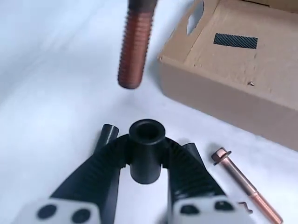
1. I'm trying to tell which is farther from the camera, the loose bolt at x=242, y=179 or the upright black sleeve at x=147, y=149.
loose bolt
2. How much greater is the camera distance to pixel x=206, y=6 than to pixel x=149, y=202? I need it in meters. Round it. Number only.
0.07
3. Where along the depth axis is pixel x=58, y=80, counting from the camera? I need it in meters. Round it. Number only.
0.27
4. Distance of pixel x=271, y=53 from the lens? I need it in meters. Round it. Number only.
0.25
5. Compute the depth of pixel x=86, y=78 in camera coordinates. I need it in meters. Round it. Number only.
0.27
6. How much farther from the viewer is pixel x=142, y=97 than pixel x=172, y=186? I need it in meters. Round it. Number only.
0.16
